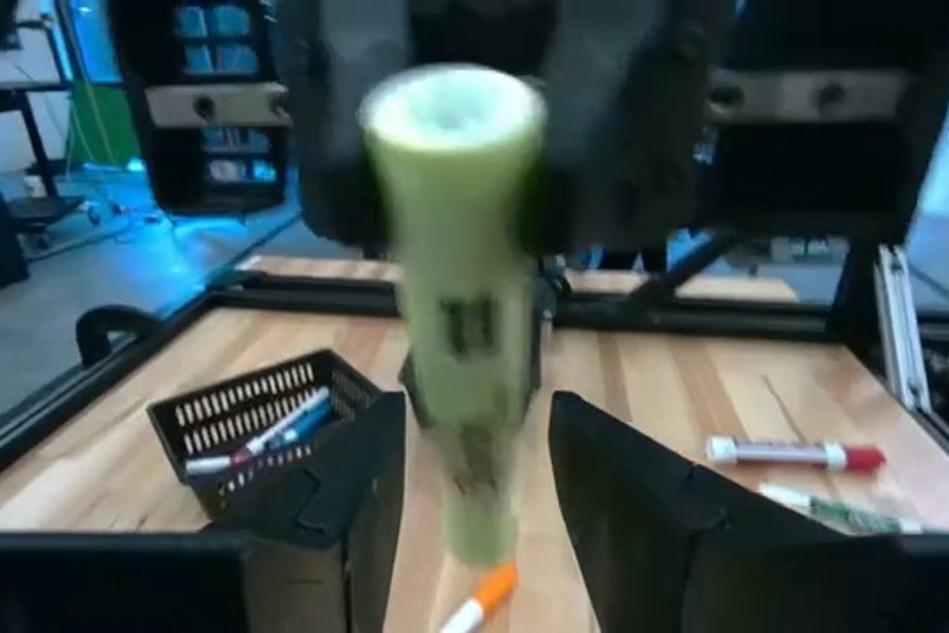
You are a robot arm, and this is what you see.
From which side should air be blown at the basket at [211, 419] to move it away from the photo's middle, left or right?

Right

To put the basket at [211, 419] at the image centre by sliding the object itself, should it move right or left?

Right

